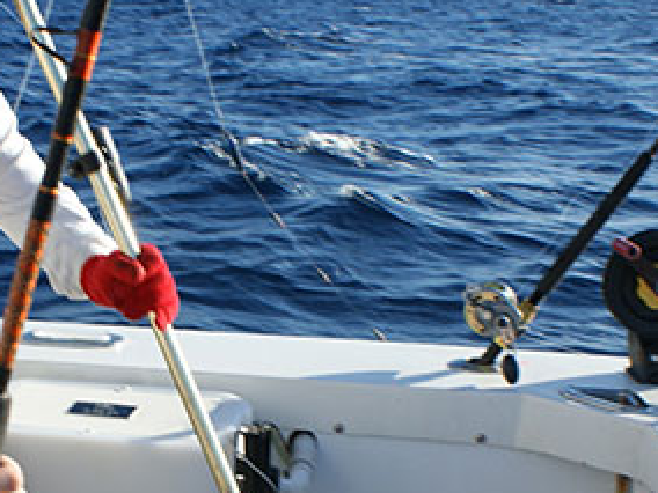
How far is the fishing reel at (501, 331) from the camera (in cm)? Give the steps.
Edge pixels: (493, 280), (509, 384)
Real size ≈ 23.0 cm
Size in the image = √((509 - 493)² + (384 - 280)²) = 105 px
Focal length ≈ 1220 px
Depth = focal length · real size / size in the image = 1220 · 23.0 / 105 = 267.2 cm
